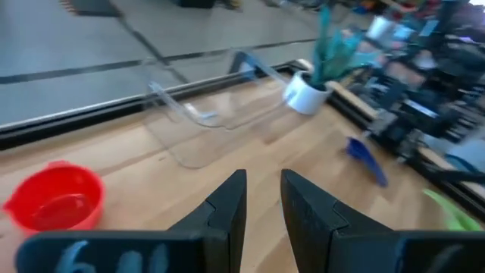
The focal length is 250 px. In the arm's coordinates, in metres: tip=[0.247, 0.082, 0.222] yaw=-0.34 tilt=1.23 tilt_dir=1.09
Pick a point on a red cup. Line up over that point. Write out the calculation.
Red cup: at (54, 203)
Where the gripper would land: below the picture
Error right in the picture ≈ -0.160 m
Error up in the picture ≈ 0.092 m
Picture right, in the arm's axes = (cos(yaw), sin(yaw)) = (cos(-0.34), sin(-0.34)) = (0.943, -0.333)
Picture up, in the arm's axes = (-sin(yaw), cos(yaw)) = (0.333, 0.943)
Move = error right × picture right + error up × picture up = -0.160 × (0.943, -0.333) + 0.092 × (0.333, 0.943) = (-0.120, 0.140) m
New position = tip + move = (0.247, 0.082) + (-0.120, 0.140) = (0.127, 0.222) m
Length of the move = √((-0.120)² + 0.140²) = 0.184 m
Lined up before moving (within 0.02 m)? 0.184 ≥ 0.02, so no
